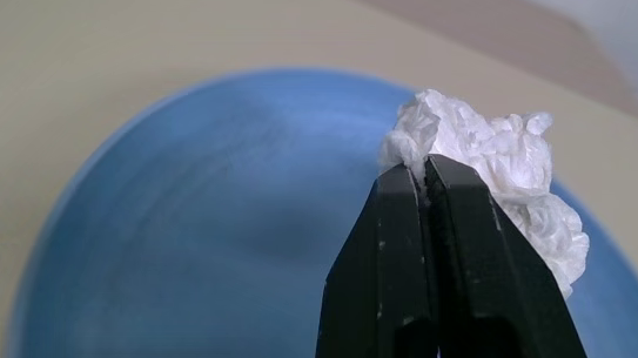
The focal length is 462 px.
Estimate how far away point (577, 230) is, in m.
0.114
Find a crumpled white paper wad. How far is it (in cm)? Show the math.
Location: (499, 157)
Endpoints: (410, 103), (582, 223)
Size in pixels = sqrt((582 - 410)**2 + (223 - 103)**2) = 210 px
Actual size ~ 5.2 cm
Distance = focal length * actual size / size in pixels = 462 * 5.2 / 210 = 11.4 cm
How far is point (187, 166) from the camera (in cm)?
16.1
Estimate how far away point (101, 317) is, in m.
0.122
